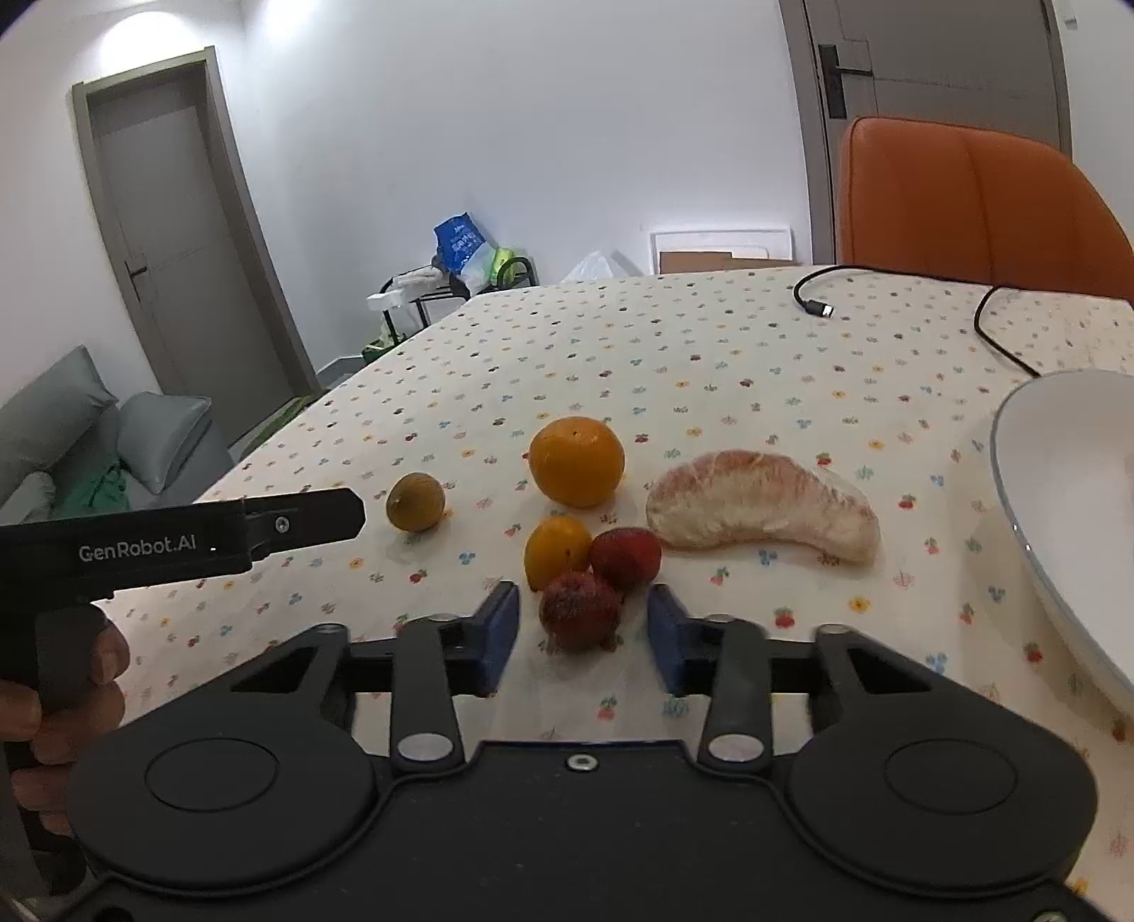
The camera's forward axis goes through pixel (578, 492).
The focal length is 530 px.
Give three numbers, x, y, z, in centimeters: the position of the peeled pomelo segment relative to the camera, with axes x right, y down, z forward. (6.5, 1.4, 18.4)
